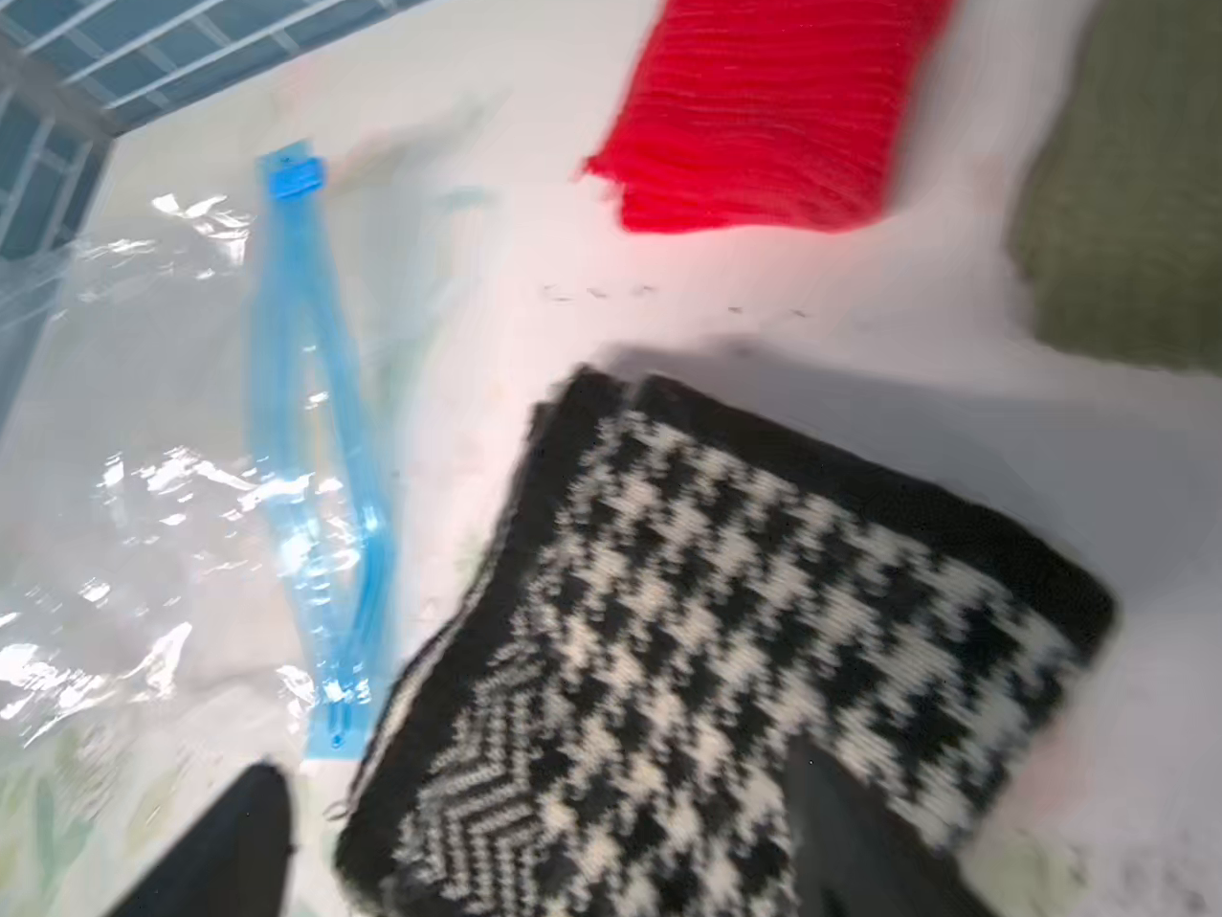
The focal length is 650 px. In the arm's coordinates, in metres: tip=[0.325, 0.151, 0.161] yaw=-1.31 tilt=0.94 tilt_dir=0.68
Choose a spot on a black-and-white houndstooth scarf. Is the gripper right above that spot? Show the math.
Black-and-white houndstooth scarf: at (727, 592)
Where the gripper would land: (722, 727)
Error right in the image ≈ 0.006 m
Error up in the image ≈ 0.037 m
Image right, in the arm's axes = (cos(yaw), sin(yaw)) = (cos(-1.31), sin(-1.31)) = (0.258, -0.966)
Image up, in the arm's axes = (-sin(yaw), cos(yaw)) = (0.966, 0.258)
Move = error right * image right + error up * image up = 0.006 * (0.258, -0.966) + 0.037 * (0.966, 0.258) = (0.037, 0.004) m
New position = tip + move = (0.325, 0.151) + (0.037, 0.004) = (0.362, 0.155) m
Length of the move = sqrt(0.037^2 + 0.004^2) = 0.037 m
Lined up (within 0.02 m)? 0.037 >= 0.02, so no
